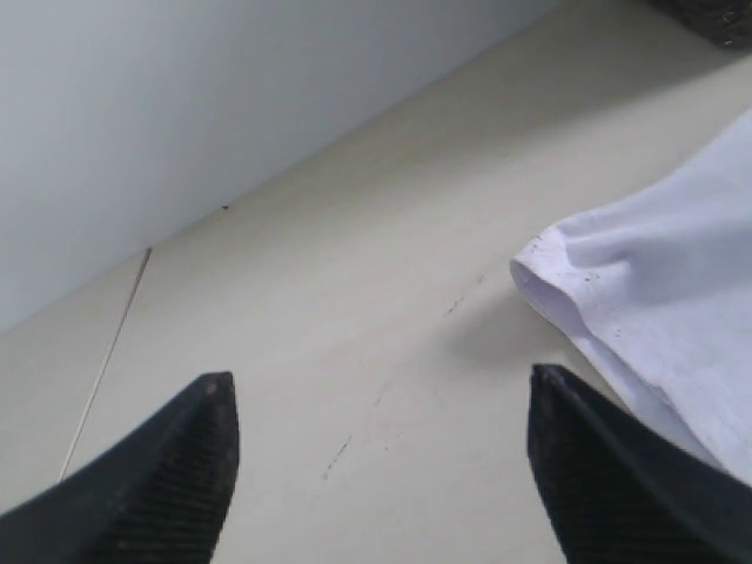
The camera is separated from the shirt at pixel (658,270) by 31 centimetres.
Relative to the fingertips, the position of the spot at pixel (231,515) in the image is lower.
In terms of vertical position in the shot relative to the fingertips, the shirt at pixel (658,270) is further up.
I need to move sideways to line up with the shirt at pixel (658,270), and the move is 15 centimetres right.
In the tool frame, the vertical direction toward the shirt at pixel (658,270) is down.
